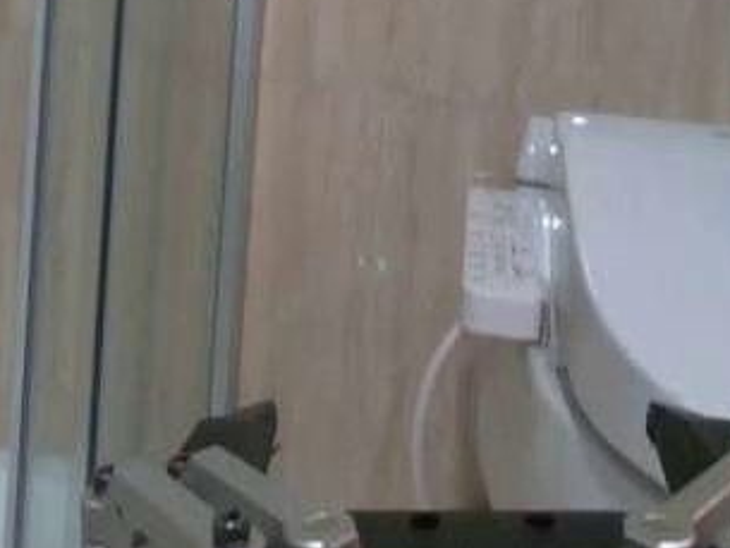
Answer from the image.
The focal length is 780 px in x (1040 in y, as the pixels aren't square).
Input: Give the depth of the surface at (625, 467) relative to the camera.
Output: 52.5 cm
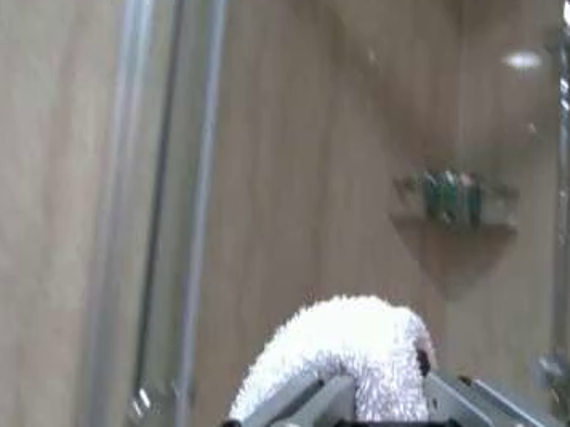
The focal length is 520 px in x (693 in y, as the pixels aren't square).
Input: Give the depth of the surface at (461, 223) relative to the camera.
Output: 131.3 cm
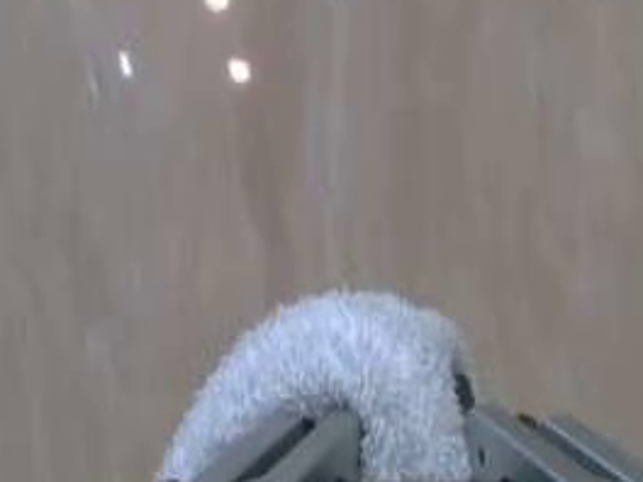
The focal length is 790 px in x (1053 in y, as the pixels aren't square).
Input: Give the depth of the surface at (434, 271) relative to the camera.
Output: 36.1 cm
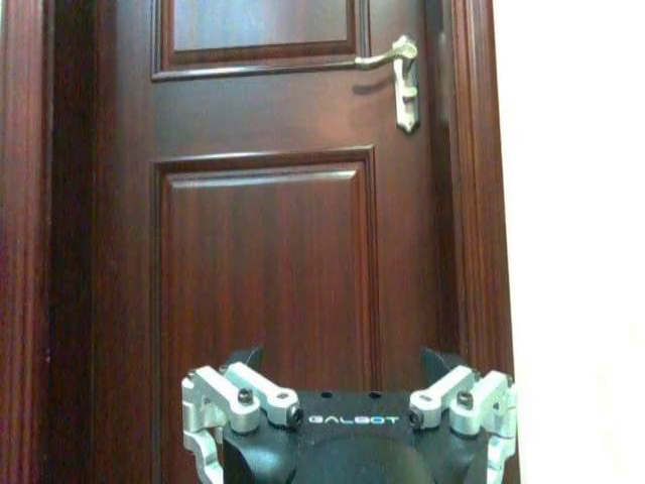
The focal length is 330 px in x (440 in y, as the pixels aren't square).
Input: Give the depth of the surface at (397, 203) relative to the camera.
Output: 64.0 cm
